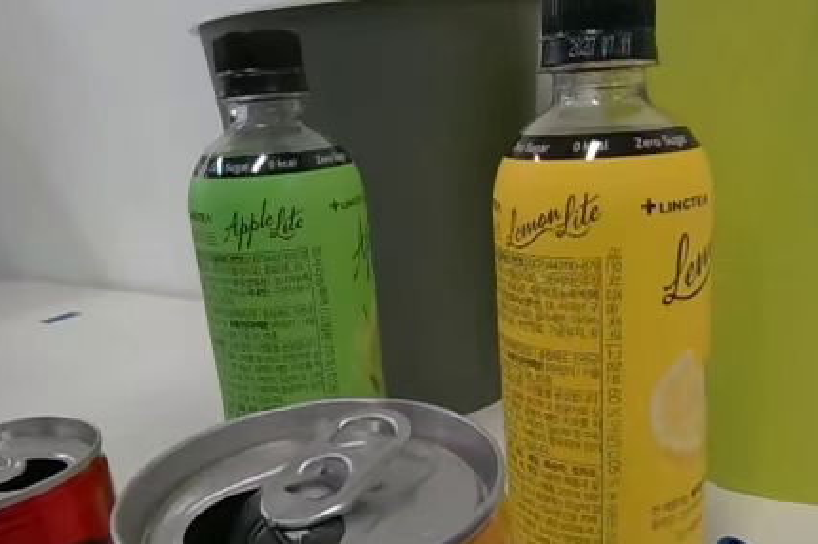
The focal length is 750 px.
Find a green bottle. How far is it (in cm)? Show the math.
Pixel: (288, 259)
Endpoints: (193, 228), (366, 203)
Span in the image = sqrt((366 - 193)**2 + (228 - 203)**2) = 175 px
True span ~ 6.2 cm
Depth = focal length * true span / span in the image = 750 * 6.2 / 175 = 26.6 cm
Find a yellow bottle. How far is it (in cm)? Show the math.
Pixel: (605, 331)
Endpoints: (499, 326), (708, 326)
Span in the image = 708 - 499 = 209 px
True span ~ 6.0 cm
Depth = focal length * true span / span in the image = 750 * 6.0 / 209 = 21.5 cm
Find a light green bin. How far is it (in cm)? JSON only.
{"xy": [794, 217], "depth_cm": 28.8}
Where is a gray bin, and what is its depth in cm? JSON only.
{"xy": [432, 198], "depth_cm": 39.2}
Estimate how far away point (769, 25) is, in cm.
26.3
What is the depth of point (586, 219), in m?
0.193
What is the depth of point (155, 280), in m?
0.819
